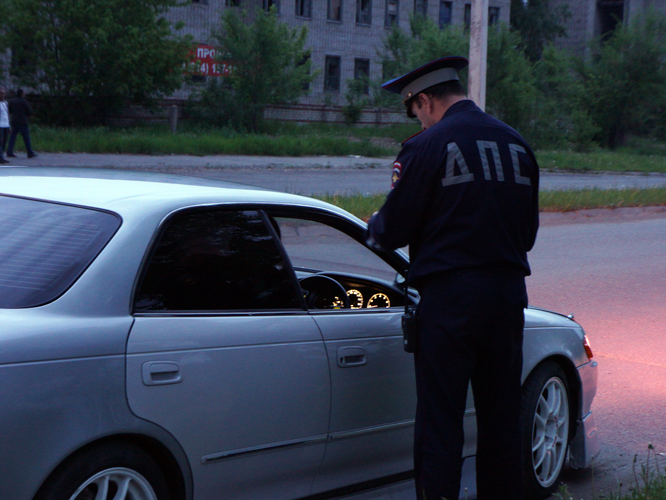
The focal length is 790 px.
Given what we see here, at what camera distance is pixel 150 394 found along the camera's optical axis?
98.9 inches

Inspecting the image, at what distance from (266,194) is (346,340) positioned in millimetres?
685

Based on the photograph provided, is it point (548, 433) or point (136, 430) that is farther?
point (548, 433)

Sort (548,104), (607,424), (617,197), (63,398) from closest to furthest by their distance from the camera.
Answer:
(63,398) → (607,424) → (617,197) → (548,104)

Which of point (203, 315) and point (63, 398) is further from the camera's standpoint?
point (203, 315)

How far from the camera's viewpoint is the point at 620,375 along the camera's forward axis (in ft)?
19.9

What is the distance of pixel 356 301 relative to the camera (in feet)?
12.2

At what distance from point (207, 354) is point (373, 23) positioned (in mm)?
51293

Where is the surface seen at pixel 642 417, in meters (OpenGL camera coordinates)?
(2.06, -1.11, -5.25)

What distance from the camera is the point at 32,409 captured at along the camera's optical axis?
2235mm

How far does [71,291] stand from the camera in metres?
2.50

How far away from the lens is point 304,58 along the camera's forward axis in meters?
46.6

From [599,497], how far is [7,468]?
241 cm

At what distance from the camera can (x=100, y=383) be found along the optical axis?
239 cm

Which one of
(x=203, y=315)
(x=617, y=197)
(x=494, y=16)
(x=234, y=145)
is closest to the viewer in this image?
(x=203, y=315)

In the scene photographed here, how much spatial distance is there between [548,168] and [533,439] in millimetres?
29387

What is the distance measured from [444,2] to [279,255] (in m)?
56.3

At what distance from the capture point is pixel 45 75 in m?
33.0

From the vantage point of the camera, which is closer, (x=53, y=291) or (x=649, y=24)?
(x=53, y=291)

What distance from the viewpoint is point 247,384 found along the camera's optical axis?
9.11 ft

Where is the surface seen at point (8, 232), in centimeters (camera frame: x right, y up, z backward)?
(-111, 6, -274)

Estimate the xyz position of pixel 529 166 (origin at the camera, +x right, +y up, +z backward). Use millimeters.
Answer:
(778, 330, -3130)

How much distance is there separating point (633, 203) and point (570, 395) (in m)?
15.3
